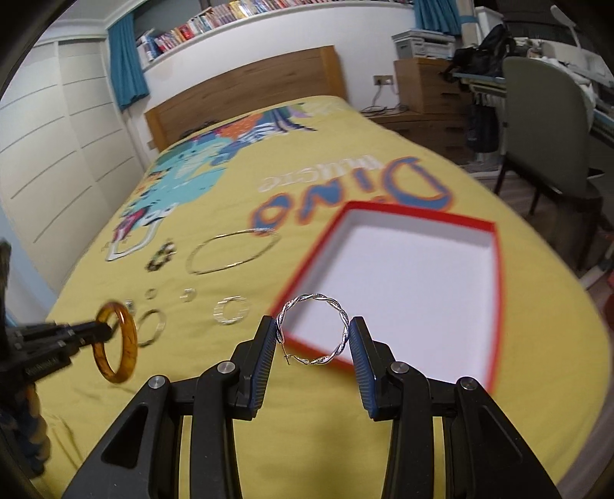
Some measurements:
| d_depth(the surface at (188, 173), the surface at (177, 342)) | 24.5 in. |
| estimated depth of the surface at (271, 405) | 7.2 in. |
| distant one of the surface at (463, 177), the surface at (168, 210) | The surface at (168, 210). |
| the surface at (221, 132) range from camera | 47.7 in. |
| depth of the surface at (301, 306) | 10.1 in. |
